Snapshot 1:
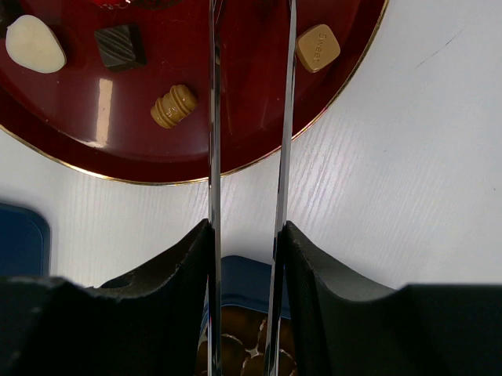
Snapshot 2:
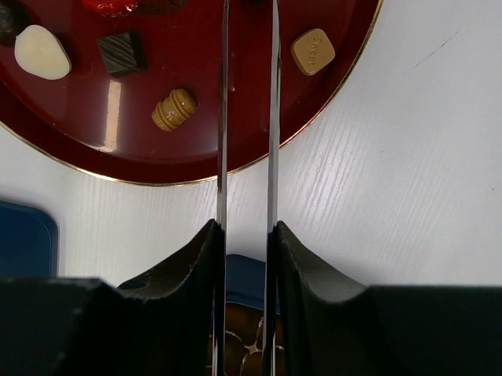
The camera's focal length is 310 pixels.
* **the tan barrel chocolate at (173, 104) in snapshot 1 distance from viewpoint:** 0.207m.
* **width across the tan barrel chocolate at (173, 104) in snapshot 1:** 0.020m.
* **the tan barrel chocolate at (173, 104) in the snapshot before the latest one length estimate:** 0.032m.
